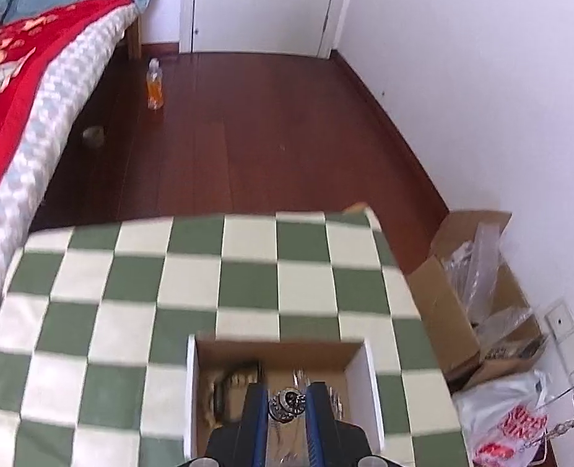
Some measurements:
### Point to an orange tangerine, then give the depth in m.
Orange tangerine not visible.

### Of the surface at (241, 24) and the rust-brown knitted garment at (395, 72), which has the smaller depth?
Rust-brown knitted garment not found.

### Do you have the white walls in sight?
Yes.

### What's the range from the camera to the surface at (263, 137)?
About 1.53 m.

